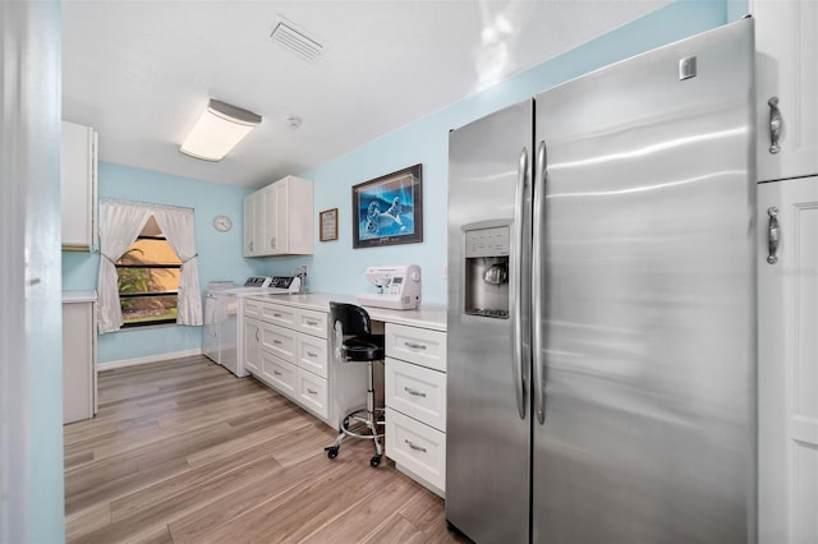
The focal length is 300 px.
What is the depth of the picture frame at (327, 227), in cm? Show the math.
Edges: (328, 209), (328, 241)
Real size ~ 38.2 cm
Size in pixels = 241 - 209 = 32 px
Distance from the camera = focal length * real size / size in pixels = 300 * 38.2 / 32 = 358.1 cm
